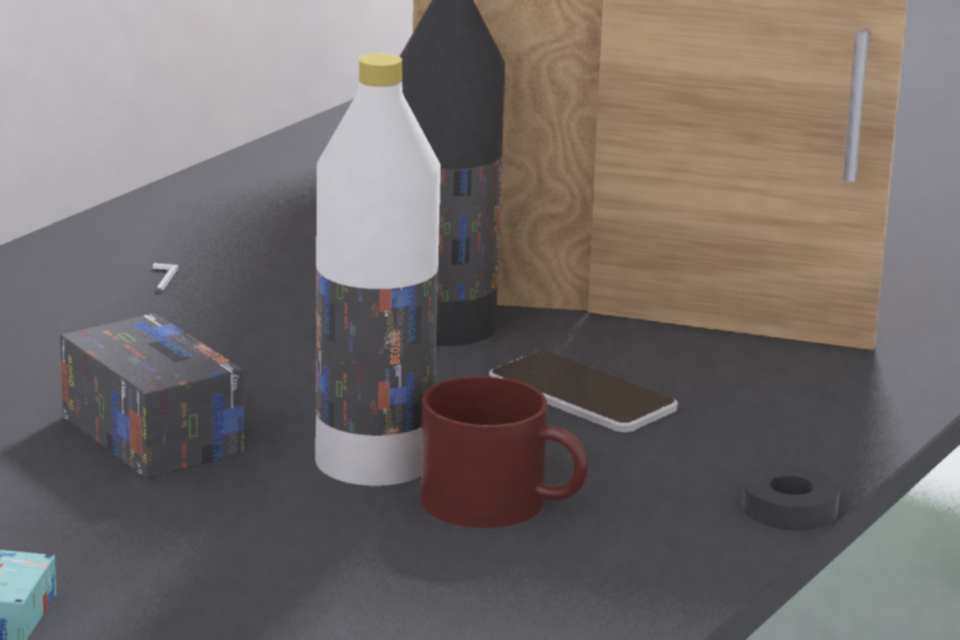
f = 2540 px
Camera-wise, the spot at pixel [831, 207] or the mug at pixel [490, 456], which is closer? Tell me briefly.

The mug at pixel [490, 456], it seems.

Camera-wise, the spot at pixel [549, 250] or the bottle at pixel [375, 284], which is closer? Tell me briefly.

The bottle at pixel [375, 284], it seems.

Camera-wise, the spot at pixel [66, 162] or the phone at pixel [588, 391], which is closer? Tell me briefly.

The phone at pixel [588, 391], it seems.

Camera-wise, the spot at pixel [494, 499] or the spot at pixel [849, 280], which is closer? Tell me briefly.

The spot at pixel [494, 499], it seems.

Camera-wise, the spot at pixel [651, 207] or the box at pixel [152, 394], which is closer? Tell me briefly.

The box at pixel [152, 394], it seems.

Quick one: depth of the spot at pixel [306, 340] in meters? Tell me briefly.

Maybe 2.11 m.

What distance separates the bottle at pixel [375, 284] from the phone at pixel [588, 391] in meters? Tell me briefly.

Close to 0.28 m.

